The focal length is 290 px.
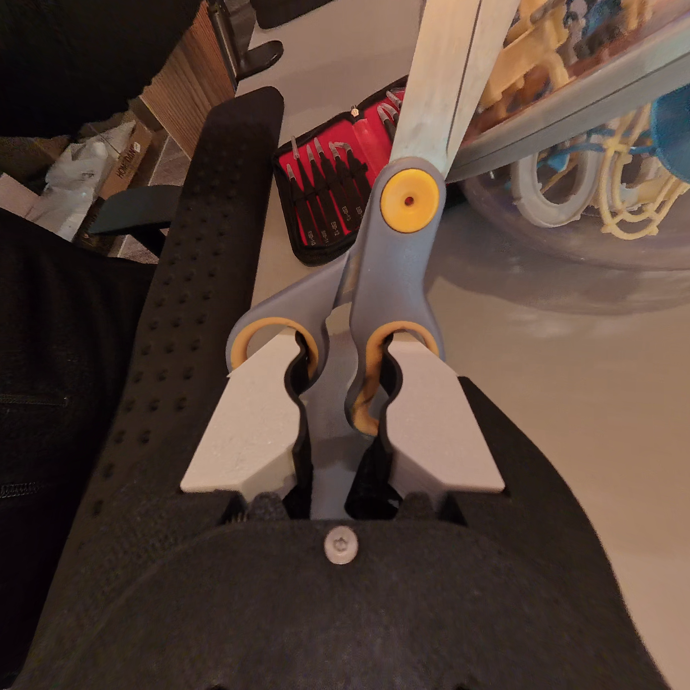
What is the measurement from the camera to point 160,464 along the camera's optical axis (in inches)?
2.60

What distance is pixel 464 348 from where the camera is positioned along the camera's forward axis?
0.570 ft

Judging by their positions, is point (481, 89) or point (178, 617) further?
point (481, 89)

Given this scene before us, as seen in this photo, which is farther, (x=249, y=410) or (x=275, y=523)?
(x=249, y=410)

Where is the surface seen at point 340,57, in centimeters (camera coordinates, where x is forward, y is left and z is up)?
(34.6, 0.6, 34.3)

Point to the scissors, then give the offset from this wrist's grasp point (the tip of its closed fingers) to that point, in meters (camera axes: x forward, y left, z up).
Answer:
[395,284], offset (-0.054, -0.017, 0.006)

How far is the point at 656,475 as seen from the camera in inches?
5.01

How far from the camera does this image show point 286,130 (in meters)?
0.322

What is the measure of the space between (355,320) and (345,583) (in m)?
0.078

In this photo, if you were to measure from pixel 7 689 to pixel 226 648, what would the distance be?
0.297 m

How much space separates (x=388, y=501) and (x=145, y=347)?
8.22 inches

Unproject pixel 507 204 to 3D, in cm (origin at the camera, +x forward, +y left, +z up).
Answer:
(12.2, -6.8, 5.9)

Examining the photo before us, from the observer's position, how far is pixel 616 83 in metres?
0.065

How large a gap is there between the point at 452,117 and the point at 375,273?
46 mm

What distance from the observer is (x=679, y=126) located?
8.2 centimetres

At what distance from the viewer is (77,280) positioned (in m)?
0.216

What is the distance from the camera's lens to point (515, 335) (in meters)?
0.168

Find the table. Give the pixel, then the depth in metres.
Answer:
[560,410], 0.147 metres

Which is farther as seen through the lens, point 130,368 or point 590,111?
point 130,368
